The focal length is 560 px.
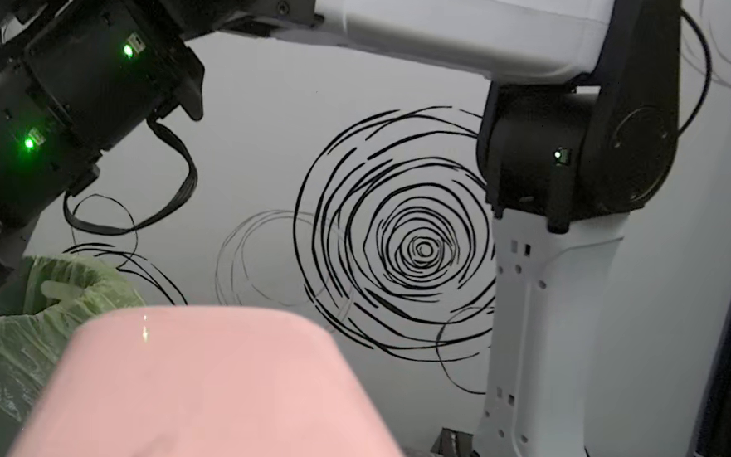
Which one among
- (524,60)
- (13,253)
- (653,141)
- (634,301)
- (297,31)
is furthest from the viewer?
(634,301)

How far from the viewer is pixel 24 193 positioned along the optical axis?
219 mm

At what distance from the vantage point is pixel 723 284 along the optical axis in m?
0.77

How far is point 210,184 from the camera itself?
2.583ft

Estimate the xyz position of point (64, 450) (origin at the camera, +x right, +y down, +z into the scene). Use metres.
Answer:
(-0.036, 0.025, 0.059)

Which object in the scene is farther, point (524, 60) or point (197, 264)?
point (197, 264)

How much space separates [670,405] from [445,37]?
0.64m

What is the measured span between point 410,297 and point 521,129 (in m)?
0.42

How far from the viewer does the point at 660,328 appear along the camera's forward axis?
2.551 ft

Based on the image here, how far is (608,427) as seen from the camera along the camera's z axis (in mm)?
800

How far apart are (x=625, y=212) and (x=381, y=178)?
0.40m

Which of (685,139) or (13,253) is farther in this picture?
(685,139)

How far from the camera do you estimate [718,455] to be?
76.9 centimetres

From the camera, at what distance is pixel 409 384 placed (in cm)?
80.9

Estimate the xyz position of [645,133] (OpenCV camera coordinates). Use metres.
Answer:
(0.150, -0.049, 0.387)

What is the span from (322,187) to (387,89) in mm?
139

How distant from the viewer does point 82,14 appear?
21.4cm

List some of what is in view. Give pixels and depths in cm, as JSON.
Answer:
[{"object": "green-lined bin", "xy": [12, 328], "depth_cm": 34.9}]
